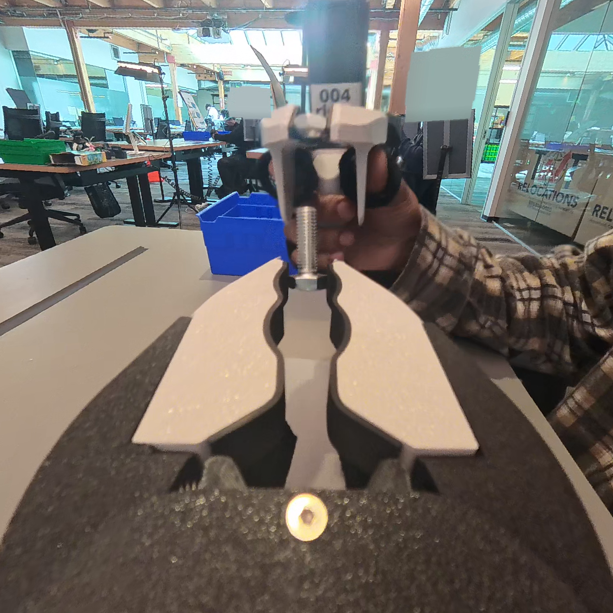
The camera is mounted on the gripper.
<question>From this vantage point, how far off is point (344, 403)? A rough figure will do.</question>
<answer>~7 cm</answer>
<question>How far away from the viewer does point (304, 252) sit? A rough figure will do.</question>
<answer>~13 cm</answer>
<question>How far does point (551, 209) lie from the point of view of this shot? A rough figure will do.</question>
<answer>~321 cm</answer>
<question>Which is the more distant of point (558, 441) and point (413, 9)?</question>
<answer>Point (413, 9)</answer>
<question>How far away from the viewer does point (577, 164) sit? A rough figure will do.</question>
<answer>~297 cm</answer>
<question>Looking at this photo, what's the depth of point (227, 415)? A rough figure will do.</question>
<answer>~7 cm</answer>
